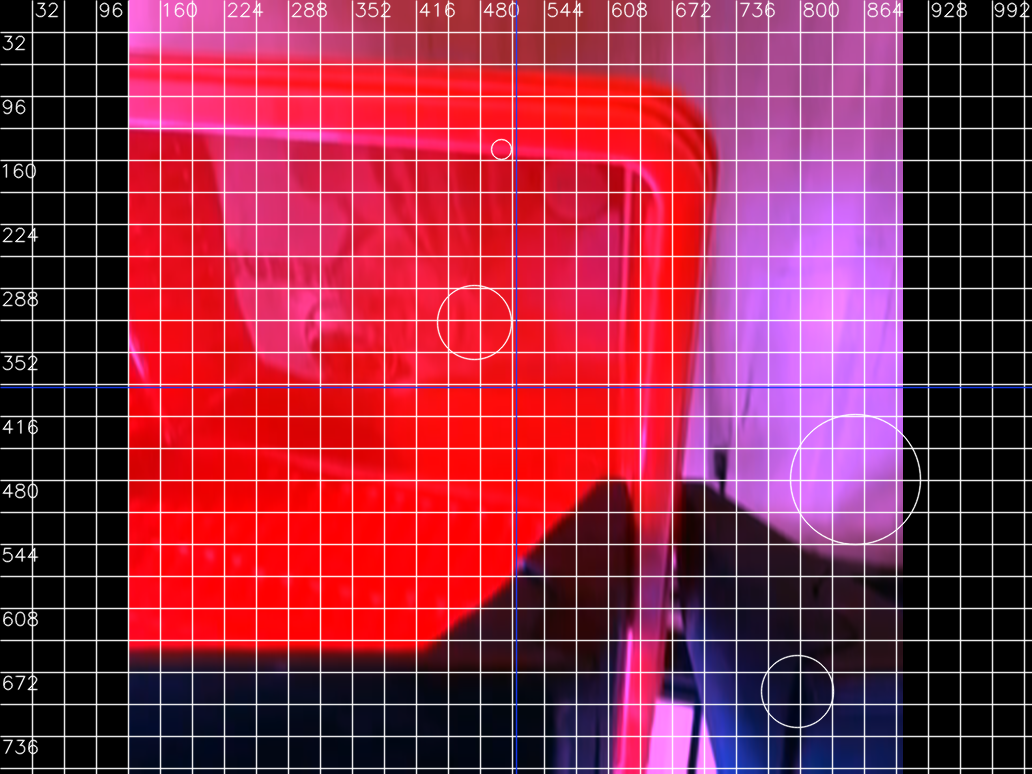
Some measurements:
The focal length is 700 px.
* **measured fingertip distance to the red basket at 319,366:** 12.6 centimetres
